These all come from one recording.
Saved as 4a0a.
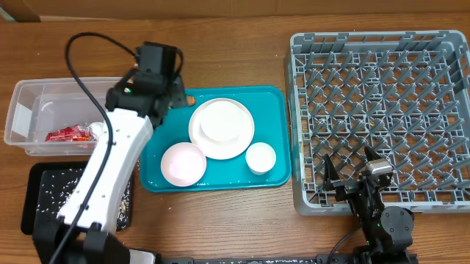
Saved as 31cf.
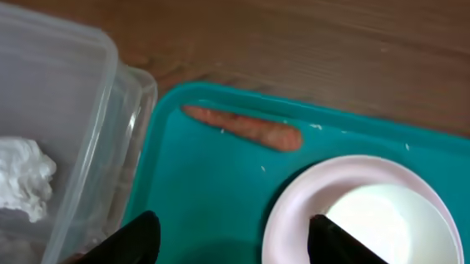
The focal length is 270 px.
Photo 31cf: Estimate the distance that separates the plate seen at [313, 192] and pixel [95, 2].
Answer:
0.313 meters.
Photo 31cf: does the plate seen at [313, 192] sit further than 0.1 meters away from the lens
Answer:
Yes.
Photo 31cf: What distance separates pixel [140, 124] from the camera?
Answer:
0.282 meters.
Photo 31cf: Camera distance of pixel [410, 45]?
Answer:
0.298 meters.
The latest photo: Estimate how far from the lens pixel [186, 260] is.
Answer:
0.267 meters.
